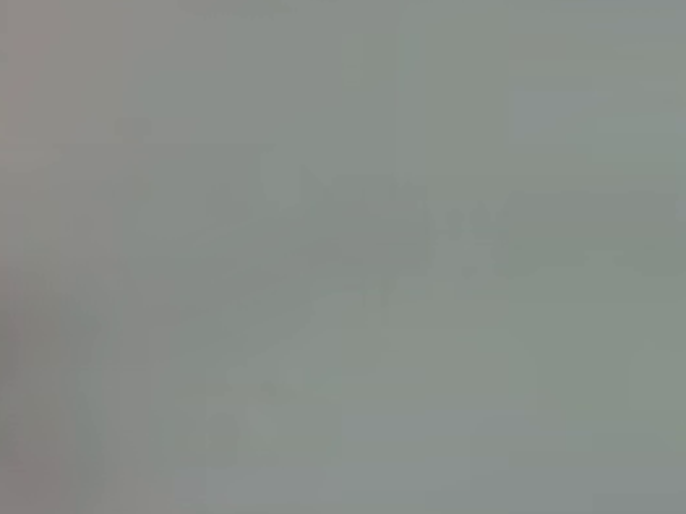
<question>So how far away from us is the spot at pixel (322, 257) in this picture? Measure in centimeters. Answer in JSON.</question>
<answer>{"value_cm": 45.2}</answer>
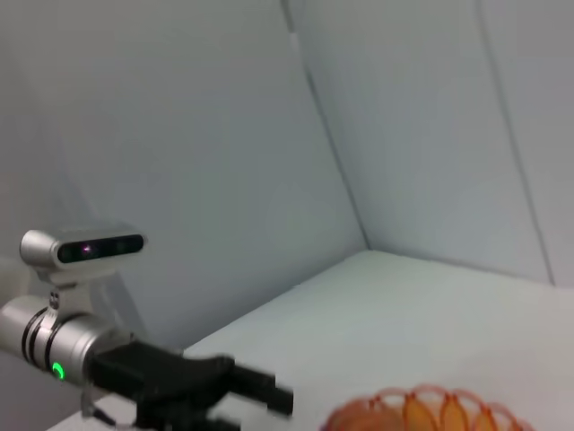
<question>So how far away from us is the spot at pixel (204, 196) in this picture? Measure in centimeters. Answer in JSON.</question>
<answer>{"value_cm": 84.7}</answer>
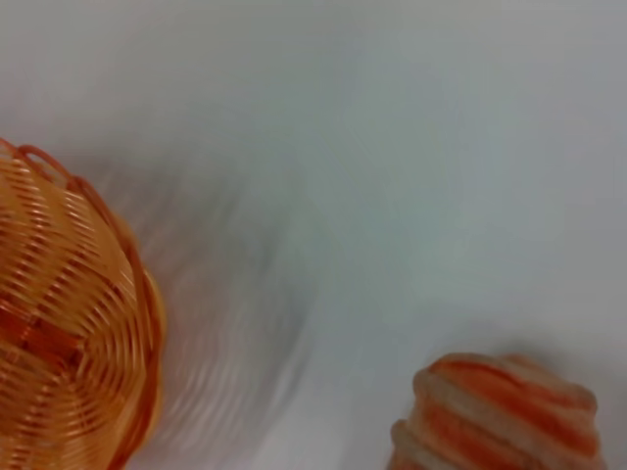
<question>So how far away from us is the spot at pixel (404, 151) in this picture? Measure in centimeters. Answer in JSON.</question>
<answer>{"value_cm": 24.6}</answer>
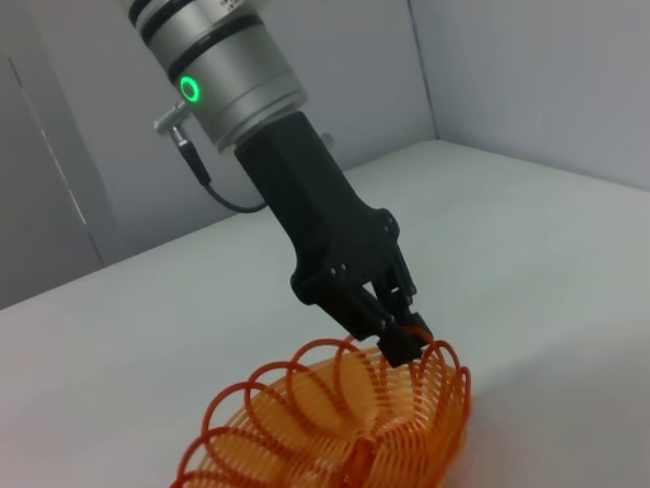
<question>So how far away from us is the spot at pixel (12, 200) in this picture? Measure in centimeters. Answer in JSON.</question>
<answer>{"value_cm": 104.1}</answer>
